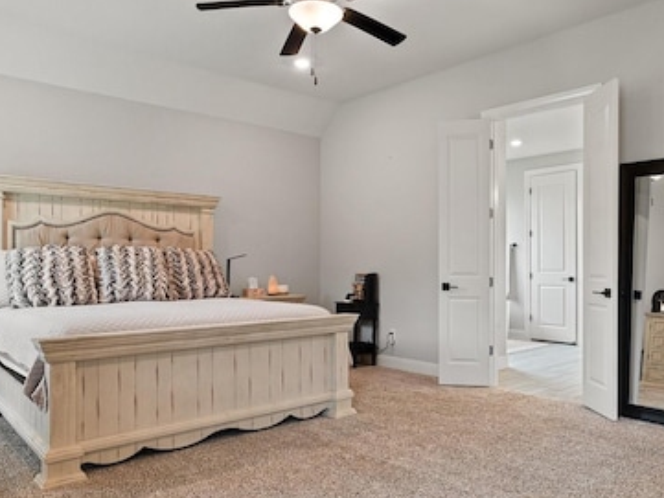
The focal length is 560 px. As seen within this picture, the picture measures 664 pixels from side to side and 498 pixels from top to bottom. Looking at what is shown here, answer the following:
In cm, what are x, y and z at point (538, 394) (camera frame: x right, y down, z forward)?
(166, 117, 441)

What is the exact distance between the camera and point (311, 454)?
9.94ft

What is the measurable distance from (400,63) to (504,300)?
2492 mm

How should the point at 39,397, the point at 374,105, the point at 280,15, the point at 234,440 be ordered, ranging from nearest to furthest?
the point at 39,397, the point at 234,440, the point at 280,15, the point at 374,105

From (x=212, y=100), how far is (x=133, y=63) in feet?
2.74

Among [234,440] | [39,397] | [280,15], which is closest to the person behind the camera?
[39,397]

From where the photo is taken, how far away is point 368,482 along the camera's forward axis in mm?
2633

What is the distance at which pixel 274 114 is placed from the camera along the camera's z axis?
5.96 meters

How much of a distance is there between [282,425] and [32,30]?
3.41 meters

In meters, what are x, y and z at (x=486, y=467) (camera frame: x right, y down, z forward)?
(0.79, 1.11, 2.79)

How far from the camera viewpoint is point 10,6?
4.00m

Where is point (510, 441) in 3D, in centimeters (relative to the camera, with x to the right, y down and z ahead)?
(104, 113, 320)

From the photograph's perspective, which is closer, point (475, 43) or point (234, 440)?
point (234, 440)

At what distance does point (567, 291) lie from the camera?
7.40 meters

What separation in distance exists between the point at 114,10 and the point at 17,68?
1.08 m

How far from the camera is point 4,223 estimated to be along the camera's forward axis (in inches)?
174

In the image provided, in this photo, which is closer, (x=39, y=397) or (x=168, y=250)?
(x=39, y=397)

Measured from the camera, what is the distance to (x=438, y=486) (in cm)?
257

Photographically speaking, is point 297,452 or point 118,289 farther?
point 118,289

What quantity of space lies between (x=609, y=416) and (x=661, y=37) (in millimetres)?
2568

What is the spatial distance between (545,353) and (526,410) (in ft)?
9.25

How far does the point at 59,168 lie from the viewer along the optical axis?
476 cm

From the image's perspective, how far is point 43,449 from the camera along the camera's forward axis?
107 inches
